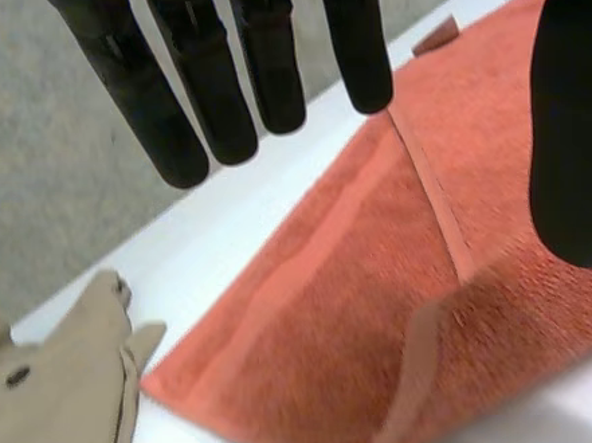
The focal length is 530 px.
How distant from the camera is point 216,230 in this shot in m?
0.47

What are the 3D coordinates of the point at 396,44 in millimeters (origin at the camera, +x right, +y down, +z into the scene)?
(133, -233, 686)

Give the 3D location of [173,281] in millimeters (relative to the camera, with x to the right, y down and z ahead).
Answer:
(-95, 47, 426)

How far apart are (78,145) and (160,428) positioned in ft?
1.37

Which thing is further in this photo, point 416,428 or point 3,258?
point 3,258

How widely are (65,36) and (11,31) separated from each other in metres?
0.05

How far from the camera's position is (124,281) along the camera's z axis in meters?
0.47

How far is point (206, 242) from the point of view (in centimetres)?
45.8

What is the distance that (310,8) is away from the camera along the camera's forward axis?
0.67m

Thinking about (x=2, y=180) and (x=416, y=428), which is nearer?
(x=416, y=428)

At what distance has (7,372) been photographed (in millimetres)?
380

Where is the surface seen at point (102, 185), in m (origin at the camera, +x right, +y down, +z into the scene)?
(-0.217, -0.040, 0.619)

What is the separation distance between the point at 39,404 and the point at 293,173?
0.26 m

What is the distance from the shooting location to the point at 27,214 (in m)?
0.60

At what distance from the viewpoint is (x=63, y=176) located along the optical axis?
60.1 cm

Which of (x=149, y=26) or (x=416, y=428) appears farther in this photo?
(x=149, y=26)

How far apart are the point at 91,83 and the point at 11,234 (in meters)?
0.18

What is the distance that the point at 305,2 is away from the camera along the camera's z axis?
2.172 ft

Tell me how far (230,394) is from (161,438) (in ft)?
0.13

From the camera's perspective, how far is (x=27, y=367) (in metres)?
0.37

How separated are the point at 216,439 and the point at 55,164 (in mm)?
448
